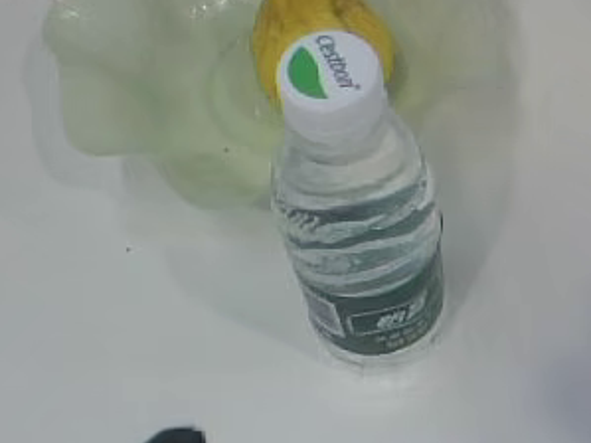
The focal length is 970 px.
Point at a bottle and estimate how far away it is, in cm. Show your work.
Position in the image: (352, 182)
Endpoints: (277, 222), (429, 171)
Apparent size = sqrt((429 - 277)**2 + (222 - 171)**2) = 160 px
True size ~ 5.5 cm
Depth = focal length * true size / apparent size = 970 * 5.5 / 160 = 33.3 cm
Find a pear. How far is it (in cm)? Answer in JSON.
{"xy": [309, 0], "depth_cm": 44.3}
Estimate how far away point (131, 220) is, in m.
0.47
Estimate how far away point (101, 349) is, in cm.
43.8
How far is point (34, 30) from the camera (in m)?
0.54
